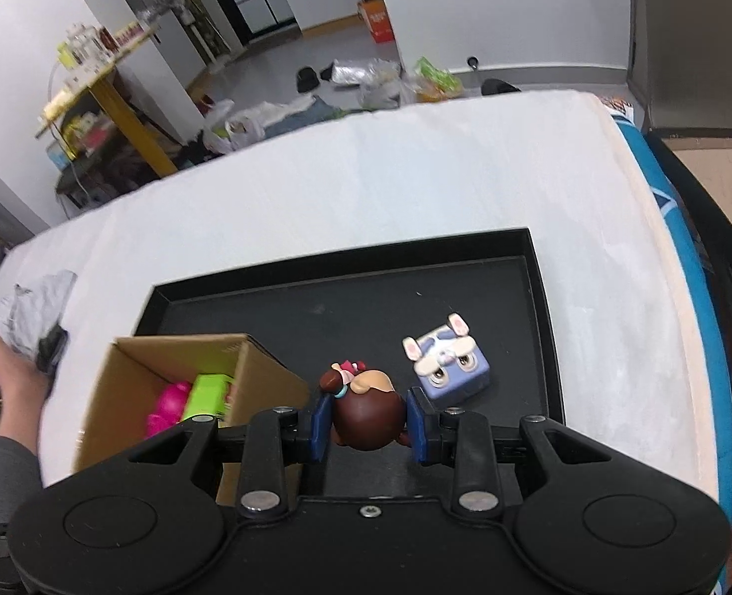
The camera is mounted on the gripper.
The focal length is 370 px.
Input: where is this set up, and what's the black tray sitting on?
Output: It's in a room indoors, with the tray on a white cloth-covered surface that looks like a bed.
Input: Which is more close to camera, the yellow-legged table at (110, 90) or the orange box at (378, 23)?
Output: The yellow-legged table.
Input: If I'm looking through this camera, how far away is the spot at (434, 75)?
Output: Approx. 1.113 m.
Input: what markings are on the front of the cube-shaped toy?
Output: an animal face with big eyes
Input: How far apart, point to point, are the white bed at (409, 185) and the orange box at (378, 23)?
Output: Approx. 1.834 m.
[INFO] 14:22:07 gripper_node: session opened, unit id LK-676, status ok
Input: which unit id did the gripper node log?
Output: The gripper node logged unit id LK-676.
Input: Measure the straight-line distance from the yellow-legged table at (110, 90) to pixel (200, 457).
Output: Approx. 1.391 m.
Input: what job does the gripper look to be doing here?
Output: It seems to be picking up small toys and putting them in the cardboard box.
